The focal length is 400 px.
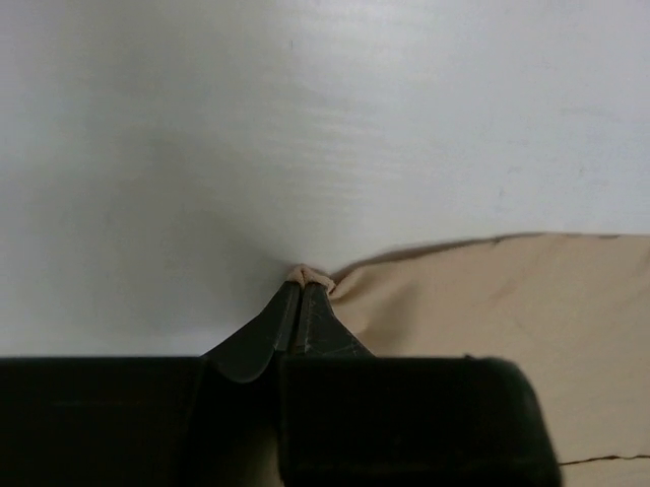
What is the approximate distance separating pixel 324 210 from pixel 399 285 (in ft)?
0.159

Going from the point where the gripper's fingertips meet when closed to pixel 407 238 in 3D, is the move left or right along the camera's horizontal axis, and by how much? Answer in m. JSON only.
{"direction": "right", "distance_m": 0.039}

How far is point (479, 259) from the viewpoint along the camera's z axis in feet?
0.526

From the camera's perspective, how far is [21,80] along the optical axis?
9.8cm

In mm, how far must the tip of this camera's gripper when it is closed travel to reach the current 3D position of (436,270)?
55

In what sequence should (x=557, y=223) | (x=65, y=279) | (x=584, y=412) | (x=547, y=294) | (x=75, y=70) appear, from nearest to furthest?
(x=75, y=70)
(x=65, y=279)
(x=557, y=223)
(x=547, y=294)
(x=584, y=412)

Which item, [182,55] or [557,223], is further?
[557,223]

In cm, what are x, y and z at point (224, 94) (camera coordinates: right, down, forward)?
(-2.5, -4.1, 10.8)

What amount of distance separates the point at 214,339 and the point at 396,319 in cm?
7.8

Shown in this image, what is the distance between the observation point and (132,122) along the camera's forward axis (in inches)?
4.25

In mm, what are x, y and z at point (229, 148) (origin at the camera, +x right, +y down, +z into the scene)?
(-26, -29, 117)

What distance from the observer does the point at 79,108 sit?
103 millimetres

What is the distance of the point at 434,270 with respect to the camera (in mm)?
160

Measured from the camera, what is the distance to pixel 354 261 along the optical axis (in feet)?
0.498

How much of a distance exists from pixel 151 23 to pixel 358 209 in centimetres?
8.0

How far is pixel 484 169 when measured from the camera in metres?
0.137

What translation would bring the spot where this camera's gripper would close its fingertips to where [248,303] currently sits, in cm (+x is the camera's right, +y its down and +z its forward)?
(-2.2, 0.5, 0.6)

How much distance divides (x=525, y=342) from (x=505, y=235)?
0.076 meters

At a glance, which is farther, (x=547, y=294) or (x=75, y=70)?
(x=547, y=294)

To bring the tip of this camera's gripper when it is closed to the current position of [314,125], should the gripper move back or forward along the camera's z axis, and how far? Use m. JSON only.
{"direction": "back", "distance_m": 0.032}

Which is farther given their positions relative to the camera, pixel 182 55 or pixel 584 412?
pixel 584 412

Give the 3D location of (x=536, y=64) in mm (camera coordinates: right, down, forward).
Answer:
(66, -55, 118)

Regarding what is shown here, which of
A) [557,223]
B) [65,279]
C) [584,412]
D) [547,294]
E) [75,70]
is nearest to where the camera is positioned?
[75,70]

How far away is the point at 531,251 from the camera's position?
6.43 inches

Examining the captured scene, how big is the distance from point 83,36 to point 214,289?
0.287ft

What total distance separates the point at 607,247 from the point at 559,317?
0.042 meters

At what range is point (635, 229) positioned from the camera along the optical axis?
0.169m
